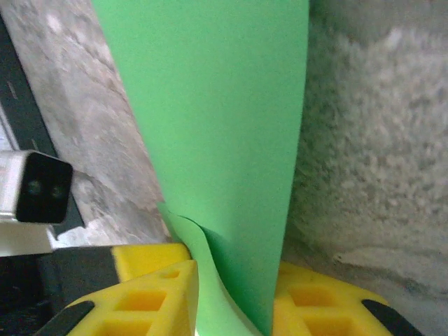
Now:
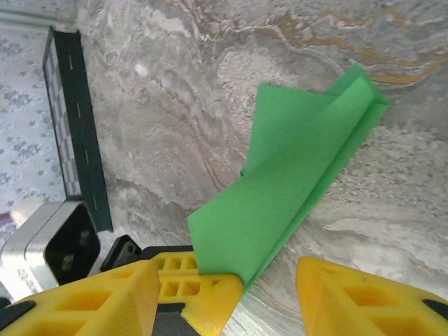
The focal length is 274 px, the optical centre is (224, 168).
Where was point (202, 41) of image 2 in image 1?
out of view
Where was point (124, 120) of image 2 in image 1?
[59, 98]
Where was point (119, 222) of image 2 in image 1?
[87, 218]
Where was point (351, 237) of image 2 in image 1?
[387, 279]
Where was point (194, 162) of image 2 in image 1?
[136, 148]
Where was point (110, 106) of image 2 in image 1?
[42, 81]
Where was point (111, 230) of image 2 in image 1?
[83, 226]
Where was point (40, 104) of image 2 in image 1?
out of view
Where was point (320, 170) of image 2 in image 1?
moved
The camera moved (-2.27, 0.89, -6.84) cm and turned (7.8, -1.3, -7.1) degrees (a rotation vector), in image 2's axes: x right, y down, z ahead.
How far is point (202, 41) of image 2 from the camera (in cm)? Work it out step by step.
In image 1: out of view, so can't triangulate
Depth ≈ 19.9 cm
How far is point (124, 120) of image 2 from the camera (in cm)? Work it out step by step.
In image 1: (59, 98)
Lens distortion: small
Corrected for the turn = (59, 98) rotated by (-7.8, 1.3, 7.1) degrees = (79, 119)
Disparity in x = 79 - 124 = -45 px
Pixels from centre = 79 - 224 = -145 px
Depth = (focal length · move right - pixels from centre · move ahead) / disparity = (274 · (-2.27) - (-145) · (-6.84)) / (-45) = (-621.98 - 991.8) / (-45) = -1613.78 / (-45) = 35.9 cm
